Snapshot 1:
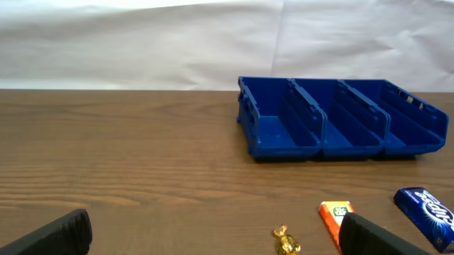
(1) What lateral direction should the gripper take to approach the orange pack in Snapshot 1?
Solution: right
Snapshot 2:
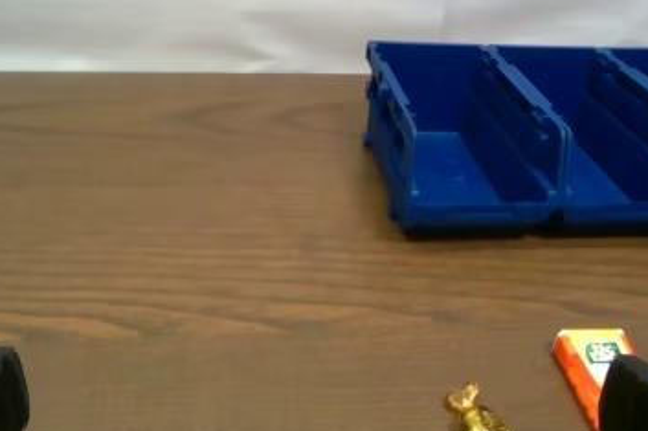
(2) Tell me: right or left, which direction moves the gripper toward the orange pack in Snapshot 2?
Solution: right
